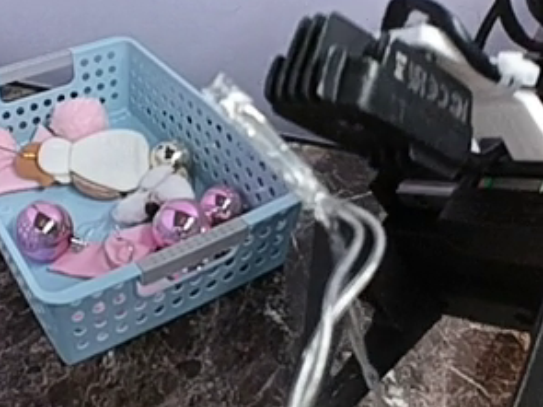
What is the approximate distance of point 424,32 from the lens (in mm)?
148

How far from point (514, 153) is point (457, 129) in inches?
1.52

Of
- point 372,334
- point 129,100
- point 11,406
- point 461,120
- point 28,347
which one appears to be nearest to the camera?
point 461,120

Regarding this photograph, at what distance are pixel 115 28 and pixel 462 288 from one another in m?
0.584

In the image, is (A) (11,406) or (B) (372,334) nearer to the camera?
(B) (372,334)

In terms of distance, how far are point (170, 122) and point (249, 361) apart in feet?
0.834

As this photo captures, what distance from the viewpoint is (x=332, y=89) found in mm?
142

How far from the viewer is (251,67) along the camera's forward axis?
68.9cm

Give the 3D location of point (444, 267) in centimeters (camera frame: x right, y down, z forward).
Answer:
(6.4, 2.5, 22.8)

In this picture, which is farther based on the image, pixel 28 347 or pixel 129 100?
pixel 129 100

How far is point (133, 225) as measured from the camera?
0.508m

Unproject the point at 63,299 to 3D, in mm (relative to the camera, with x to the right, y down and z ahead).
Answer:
(-119, 57, 350)

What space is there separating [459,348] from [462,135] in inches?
12.82

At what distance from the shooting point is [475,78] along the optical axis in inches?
6.43

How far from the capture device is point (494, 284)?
0.703 ft

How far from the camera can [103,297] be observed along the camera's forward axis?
0.379 m

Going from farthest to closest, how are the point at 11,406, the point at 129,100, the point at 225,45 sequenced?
the point at 225,45, the point at 129,100, the point at 11,406

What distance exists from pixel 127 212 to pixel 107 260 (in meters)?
0.049

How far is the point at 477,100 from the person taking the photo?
171 millimetres

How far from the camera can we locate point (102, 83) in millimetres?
615

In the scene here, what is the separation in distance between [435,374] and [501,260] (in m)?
0.270

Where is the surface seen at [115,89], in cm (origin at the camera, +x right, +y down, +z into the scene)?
(-16.0, -11.5, 62.5)

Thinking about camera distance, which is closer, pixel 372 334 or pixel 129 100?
pixel 372 334
